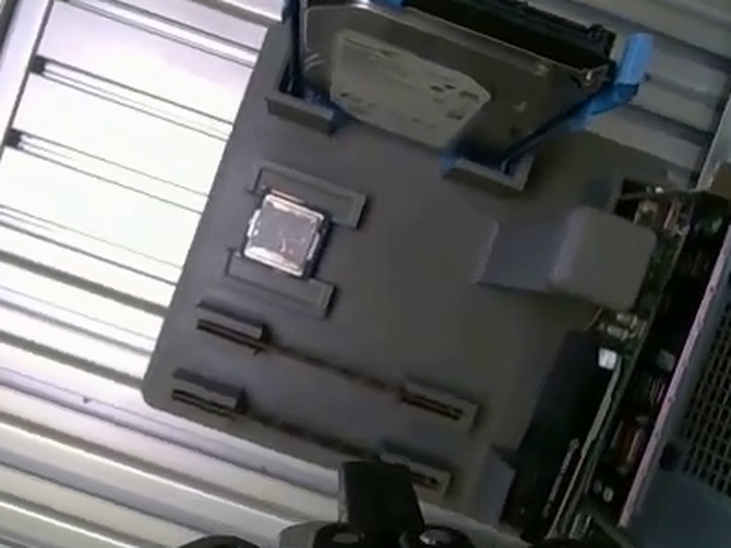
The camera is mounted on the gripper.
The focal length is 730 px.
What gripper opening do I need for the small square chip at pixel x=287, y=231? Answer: 3.6 centimetres
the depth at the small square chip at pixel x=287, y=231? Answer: 35.4 centimetres
